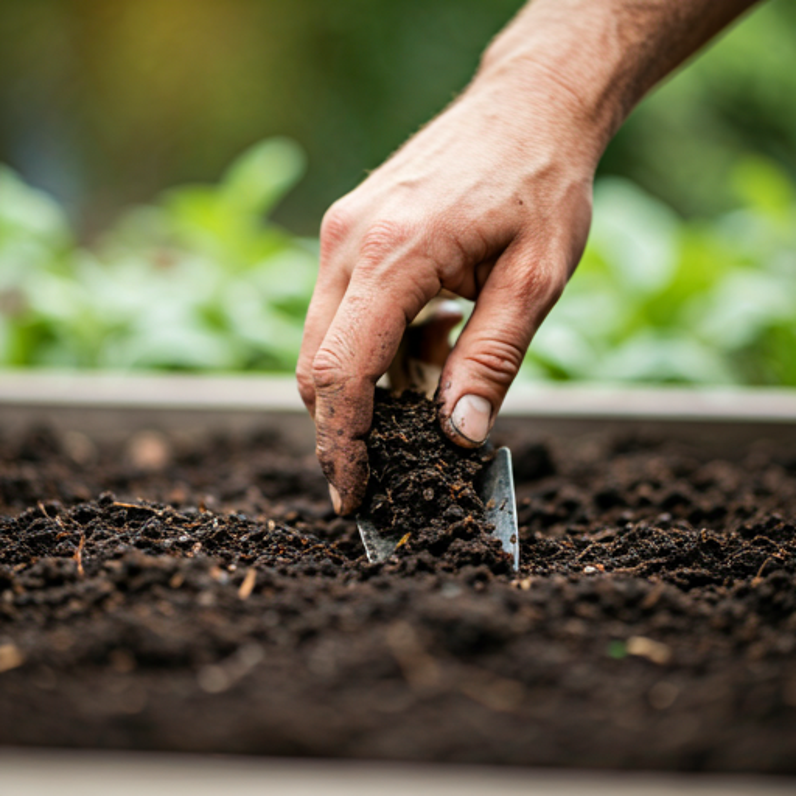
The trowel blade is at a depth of forty-eight centimetres.
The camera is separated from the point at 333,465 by forty-six centimetres.
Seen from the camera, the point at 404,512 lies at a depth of forty-six centimetres.
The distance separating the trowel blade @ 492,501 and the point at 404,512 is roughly four centimetres.
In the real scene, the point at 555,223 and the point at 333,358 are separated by eleven centimetres, point to point.
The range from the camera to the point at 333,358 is forty-four centimetres.
